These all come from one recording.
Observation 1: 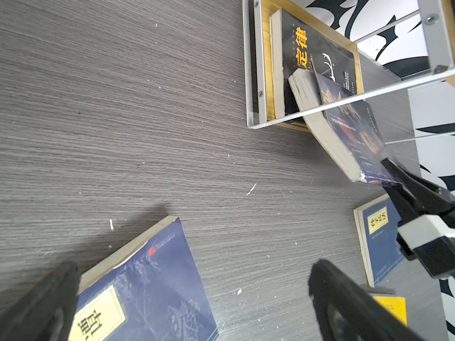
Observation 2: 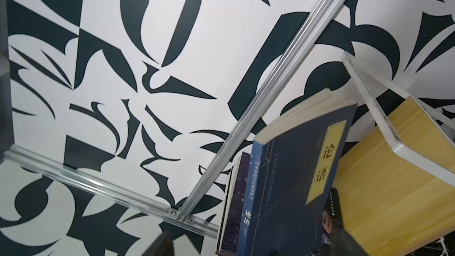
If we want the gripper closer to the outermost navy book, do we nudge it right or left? right
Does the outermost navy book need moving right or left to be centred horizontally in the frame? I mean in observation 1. right
